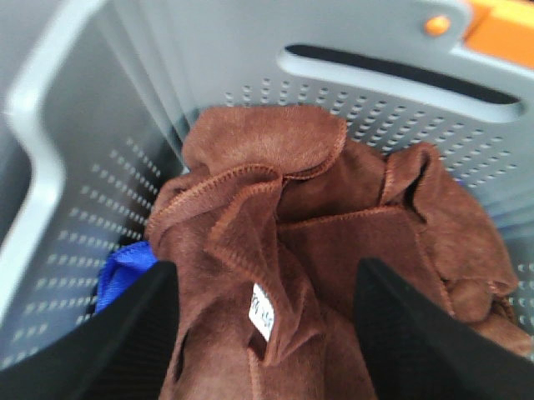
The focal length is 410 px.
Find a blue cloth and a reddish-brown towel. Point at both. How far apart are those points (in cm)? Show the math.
Blue cloth: at (121, 272), depth ≈ 23.1 cm
Reddish-brown towel: at (334, 242), depth ≈ 24.2 cm
Difference across the image ≈ 12.2 cm
Depth difference = 24.2 − 23.1 = 1.1 cm
Straight-line distance = √(difference across the image² + depth difference²) = √(12.2² + 1.1²) = 12.2 cm
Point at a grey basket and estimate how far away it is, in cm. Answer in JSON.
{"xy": [133, 74], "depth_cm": 18.0}
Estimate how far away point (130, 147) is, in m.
0.207
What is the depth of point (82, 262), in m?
0.198
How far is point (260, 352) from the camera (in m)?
0.200
